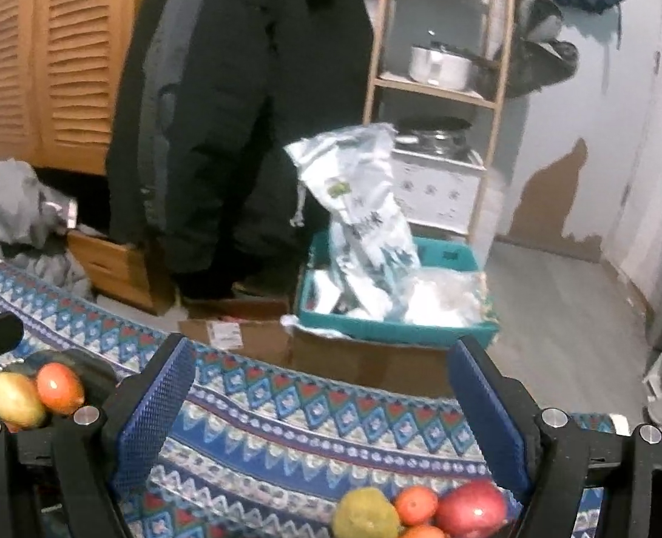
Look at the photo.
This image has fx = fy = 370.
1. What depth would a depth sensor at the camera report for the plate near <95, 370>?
0.384 meters
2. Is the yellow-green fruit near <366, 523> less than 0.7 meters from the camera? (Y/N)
Y
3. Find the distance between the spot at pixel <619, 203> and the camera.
1.433 meters
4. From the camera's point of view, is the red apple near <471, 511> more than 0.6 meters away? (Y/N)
N
